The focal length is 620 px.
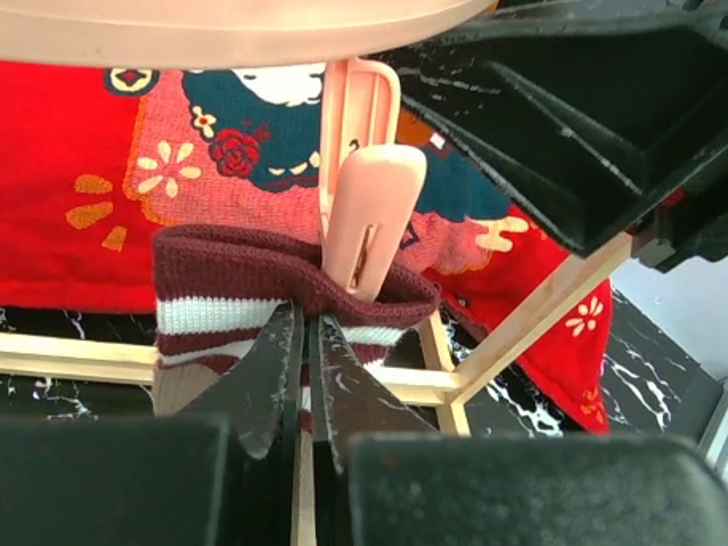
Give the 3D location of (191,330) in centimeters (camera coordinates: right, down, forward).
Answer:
(-3.9, 1.3, 13.9)

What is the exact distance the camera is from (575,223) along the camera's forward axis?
168mm

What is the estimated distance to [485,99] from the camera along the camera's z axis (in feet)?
0.521

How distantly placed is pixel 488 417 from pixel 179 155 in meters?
0.344

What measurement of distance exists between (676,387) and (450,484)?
29.25 inches

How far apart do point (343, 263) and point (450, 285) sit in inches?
17.80

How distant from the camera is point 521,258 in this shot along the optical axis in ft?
1.812

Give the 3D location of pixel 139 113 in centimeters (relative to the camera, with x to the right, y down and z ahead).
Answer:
(-15.1, -10.7, 40.3)

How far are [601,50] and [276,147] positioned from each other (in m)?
0.328

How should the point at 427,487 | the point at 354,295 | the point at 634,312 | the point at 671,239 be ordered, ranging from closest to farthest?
the point at 427,487 < the point at 354,295 < the point at 671,239 < the point at 634,312

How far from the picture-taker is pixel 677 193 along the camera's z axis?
0.160 meters

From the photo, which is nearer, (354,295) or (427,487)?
(427,487)

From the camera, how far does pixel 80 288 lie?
421 mm

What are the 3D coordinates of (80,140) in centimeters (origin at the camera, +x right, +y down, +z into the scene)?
(-18.4, -8.6, 38.6)

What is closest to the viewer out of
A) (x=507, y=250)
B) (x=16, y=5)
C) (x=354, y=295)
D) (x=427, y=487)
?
(x=427, y=487)

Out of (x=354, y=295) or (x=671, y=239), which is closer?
(x=354, y=295)

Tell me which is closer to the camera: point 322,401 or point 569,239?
point 322,401

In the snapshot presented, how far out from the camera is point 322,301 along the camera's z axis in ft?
0.441

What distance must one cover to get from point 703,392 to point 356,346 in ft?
2.256

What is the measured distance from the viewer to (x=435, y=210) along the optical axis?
1.705 ft

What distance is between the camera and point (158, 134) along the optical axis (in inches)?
16.03

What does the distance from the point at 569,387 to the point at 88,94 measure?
47.5 centimetres

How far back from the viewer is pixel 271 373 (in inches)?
3.91
